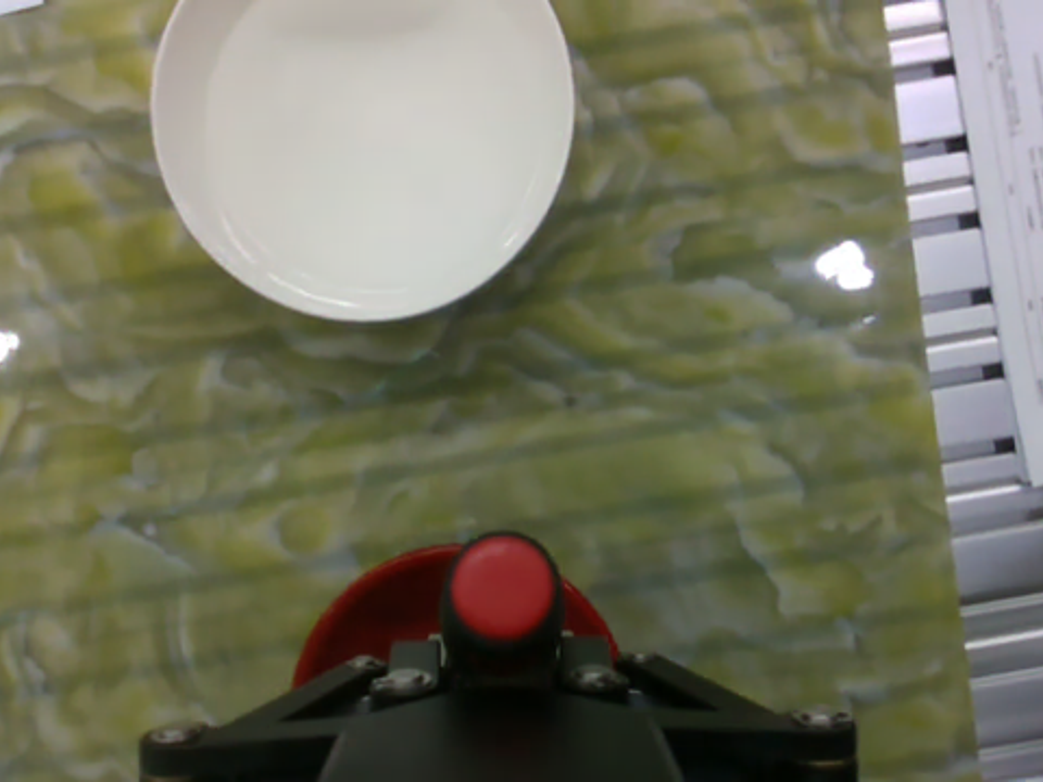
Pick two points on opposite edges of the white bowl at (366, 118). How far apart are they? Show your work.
Physical span: about 17.7 cm
Edges: (159, 160), (566, 160)
Span in the image = 566 - 159 = 407 px
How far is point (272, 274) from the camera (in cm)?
44.5
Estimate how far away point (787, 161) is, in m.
0.51
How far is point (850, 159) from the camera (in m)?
0.51
